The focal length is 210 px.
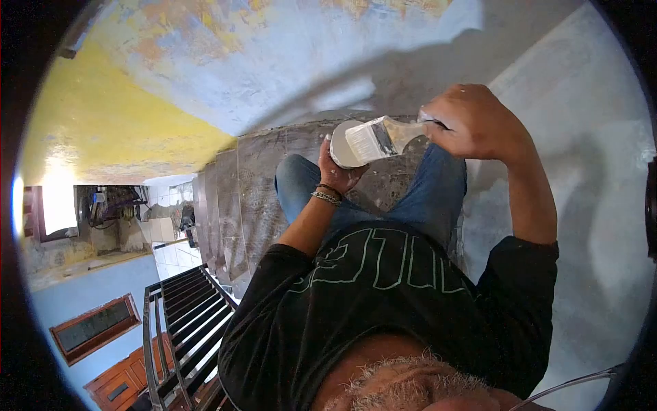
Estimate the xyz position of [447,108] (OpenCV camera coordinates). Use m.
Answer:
(0.107, -0.098, 0.173)

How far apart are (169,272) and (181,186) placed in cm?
114.2

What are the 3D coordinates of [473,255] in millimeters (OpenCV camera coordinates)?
(549, 199, 725)

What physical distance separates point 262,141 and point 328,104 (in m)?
0.364

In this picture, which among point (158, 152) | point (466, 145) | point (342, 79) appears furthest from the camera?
point (158, 152)

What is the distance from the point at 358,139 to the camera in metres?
0.318

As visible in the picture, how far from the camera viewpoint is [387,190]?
85.1 cm

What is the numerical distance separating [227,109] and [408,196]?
0.661 meters

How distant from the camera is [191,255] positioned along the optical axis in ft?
6.749

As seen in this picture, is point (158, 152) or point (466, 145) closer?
point (466, 145)

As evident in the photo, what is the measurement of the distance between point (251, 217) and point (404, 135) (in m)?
0.810

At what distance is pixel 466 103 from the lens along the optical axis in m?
0.159

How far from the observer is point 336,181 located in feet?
1.458

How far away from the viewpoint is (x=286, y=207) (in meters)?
0.614

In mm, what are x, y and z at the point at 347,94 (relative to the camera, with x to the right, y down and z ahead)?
(28, -377, 634)

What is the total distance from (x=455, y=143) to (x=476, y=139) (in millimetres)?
24

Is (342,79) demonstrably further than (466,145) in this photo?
Yes

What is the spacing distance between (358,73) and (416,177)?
0.334 m

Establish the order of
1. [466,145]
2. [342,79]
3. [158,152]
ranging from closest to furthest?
[466,145], [342,79], [158,152]

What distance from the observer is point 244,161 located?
88.9cm

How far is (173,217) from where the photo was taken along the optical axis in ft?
6.875

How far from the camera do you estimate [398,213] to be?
1.835ft
